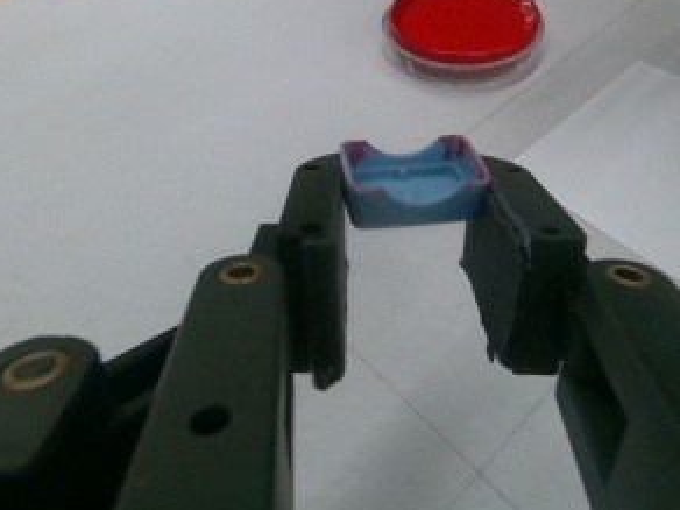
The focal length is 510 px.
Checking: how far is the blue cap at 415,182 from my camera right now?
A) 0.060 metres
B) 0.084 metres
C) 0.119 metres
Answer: B
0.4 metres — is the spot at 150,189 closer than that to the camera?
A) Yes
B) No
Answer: A
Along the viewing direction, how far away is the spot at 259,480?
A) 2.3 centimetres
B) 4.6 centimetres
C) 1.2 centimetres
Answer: B
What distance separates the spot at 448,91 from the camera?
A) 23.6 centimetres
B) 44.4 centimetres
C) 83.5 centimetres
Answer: A
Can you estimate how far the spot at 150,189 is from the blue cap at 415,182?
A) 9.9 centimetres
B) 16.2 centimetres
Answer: B
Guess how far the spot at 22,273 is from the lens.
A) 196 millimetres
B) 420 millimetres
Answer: A
